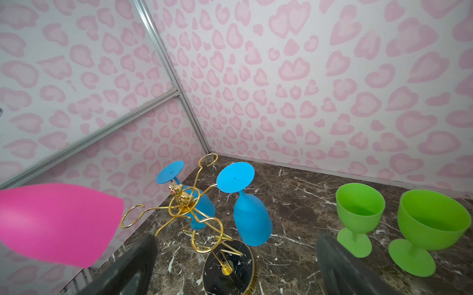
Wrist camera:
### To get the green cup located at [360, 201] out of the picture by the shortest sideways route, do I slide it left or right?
Right

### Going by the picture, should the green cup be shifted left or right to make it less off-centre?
Left

